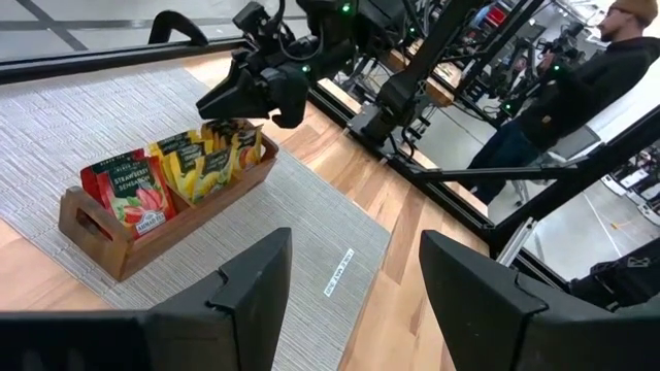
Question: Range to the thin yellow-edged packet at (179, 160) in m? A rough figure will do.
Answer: 0.36

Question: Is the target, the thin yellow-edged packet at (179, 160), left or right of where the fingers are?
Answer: left

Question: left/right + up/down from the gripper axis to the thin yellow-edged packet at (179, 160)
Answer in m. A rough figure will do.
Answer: left: 0.18 / down: 0.04

